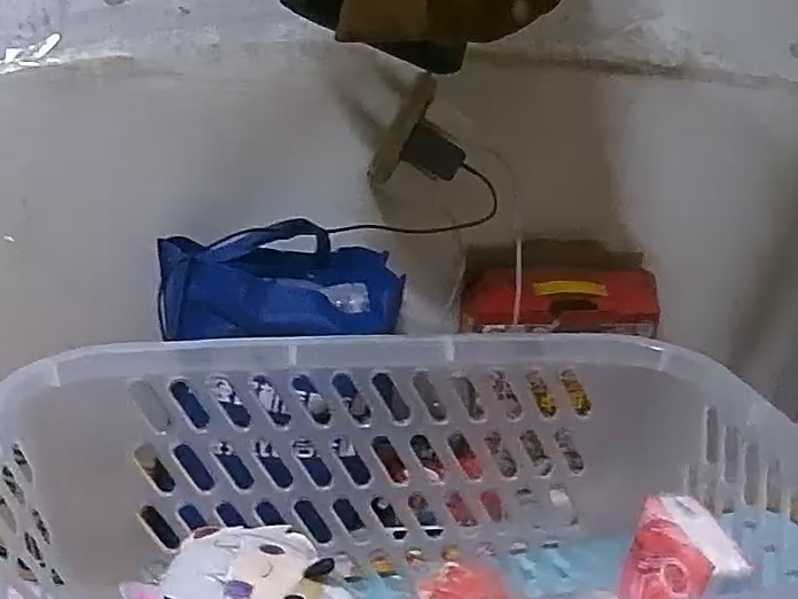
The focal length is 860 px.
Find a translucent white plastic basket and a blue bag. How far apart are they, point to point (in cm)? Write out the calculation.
Translucent white plastic basket: pixel (416, 452), depth ≈ 35.4 cm
Blue bag: pixel (239, 287), depth ≈ 87.3 cm
Difference in the image plane ≈ 19.2 cm
Depth difference = 87.3 − 35.4 = 51.9 cm
Total distance = √(difference in the image plane² + depth difference²) = √(19.2² + 51.9²) = 55.3 cm
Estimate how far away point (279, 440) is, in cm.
34.4
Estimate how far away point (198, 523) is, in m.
0.352
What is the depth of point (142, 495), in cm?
34.3
